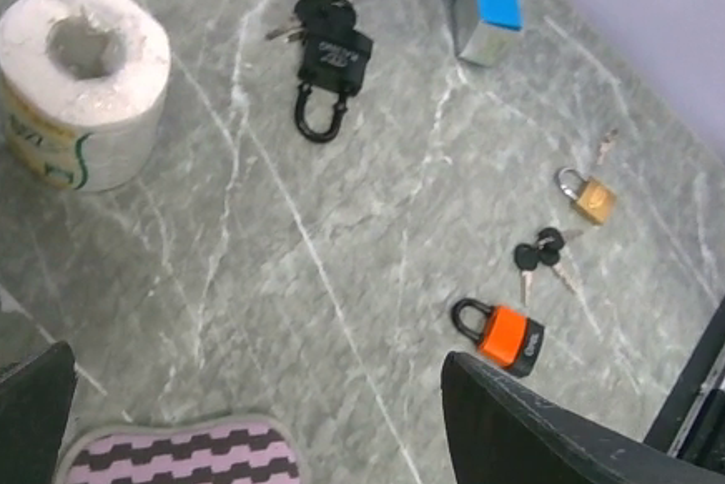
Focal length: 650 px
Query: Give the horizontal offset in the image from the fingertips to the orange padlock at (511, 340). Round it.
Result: Right 18 cm.
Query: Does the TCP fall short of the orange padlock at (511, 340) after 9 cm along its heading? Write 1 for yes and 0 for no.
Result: 1
